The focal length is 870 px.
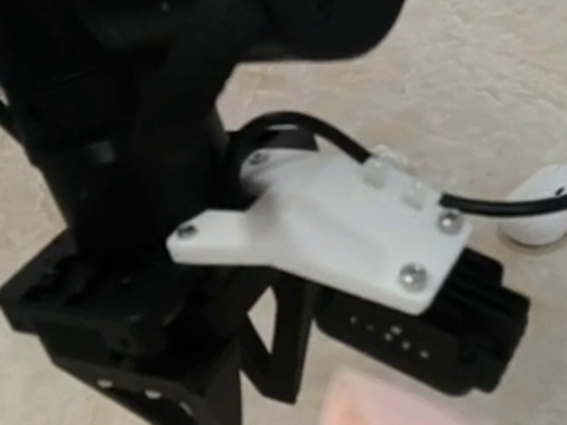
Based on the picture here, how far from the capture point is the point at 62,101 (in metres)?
0.221

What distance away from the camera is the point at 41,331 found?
0.250 m

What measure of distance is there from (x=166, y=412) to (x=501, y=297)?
0.124 m

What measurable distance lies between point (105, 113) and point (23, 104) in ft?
0.075

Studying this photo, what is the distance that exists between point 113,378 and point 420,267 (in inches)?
3.86

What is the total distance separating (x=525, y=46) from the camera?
2.263ft

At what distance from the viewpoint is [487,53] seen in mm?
686

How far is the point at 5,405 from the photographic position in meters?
0.420

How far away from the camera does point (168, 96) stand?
18.4 cm

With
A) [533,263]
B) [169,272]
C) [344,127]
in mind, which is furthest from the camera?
[344,127]

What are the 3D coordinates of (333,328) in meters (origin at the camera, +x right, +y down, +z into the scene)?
(0.014, 0.031, 0.235)

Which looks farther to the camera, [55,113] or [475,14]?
[475,14]

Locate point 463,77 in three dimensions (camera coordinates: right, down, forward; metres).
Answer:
(0.137, -0.102, 0.655)

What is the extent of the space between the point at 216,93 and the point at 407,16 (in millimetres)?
612

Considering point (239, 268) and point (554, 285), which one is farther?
point (554, 285)

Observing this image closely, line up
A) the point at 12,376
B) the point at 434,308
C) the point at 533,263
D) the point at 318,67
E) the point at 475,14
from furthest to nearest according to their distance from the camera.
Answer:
the point at 475,14, the point at 318,67, the point at 533,263, the point at 12,376, the point at 434,308

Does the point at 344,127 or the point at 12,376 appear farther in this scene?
the point at 344,127

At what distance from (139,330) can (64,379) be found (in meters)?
0.228

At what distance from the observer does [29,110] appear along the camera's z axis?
0.226 m

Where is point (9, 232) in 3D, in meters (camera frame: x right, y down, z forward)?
(-0.178, 0.013, 0.549)

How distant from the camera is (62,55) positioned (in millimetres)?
214

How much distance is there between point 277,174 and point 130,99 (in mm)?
48

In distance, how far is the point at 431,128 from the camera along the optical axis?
1.965ft
